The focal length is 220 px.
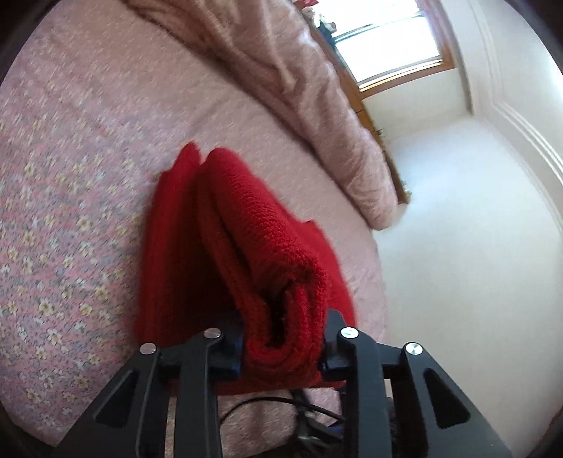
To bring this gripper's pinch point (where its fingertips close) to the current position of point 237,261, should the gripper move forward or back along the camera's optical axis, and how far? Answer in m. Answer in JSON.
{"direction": "back", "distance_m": 0.025}

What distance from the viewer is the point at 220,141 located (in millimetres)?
283

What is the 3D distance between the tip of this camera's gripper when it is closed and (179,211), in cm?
9.8

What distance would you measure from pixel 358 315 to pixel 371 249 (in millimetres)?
408

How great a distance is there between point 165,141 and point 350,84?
7.449 feet

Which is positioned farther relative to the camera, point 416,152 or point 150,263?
point 416,152

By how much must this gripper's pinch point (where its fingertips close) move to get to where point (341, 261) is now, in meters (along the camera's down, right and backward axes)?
(0.025, 0.148, -0.390)

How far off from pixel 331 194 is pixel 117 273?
58.7cm

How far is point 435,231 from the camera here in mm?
1665

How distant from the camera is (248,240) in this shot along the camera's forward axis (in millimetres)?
99

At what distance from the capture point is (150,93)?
0.193 meters

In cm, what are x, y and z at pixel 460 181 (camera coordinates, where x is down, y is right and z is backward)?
(-57.7, 187.7, -164.5)

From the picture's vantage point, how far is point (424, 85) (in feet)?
5.858

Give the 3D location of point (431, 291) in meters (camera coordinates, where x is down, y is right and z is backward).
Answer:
(0.455, 1.248, -1.455)

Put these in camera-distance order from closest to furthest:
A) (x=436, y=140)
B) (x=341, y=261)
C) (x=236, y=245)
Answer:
1. (x=236, y=245)
2. (x=341, y=261)
3. (x=436, y=140)

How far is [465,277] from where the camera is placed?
1.284 metres

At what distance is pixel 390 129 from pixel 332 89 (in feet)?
8.668

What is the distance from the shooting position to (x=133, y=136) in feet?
0.537

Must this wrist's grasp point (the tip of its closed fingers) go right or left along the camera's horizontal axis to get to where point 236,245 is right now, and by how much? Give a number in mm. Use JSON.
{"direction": "left", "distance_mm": 23}

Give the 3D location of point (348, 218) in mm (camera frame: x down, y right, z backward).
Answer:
(-59, 219, -691)

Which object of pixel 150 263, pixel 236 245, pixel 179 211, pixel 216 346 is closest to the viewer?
pixel 216 346

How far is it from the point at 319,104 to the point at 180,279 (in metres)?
0.489

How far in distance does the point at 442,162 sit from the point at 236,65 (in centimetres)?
254.1

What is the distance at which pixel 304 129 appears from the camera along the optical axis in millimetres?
498

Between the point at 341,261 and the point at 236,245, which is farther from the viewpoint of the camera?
the point at 341,261

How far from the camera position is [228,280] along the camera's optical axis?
0.329 ft

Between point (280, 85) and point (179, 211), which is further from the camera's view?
point (280, 85)
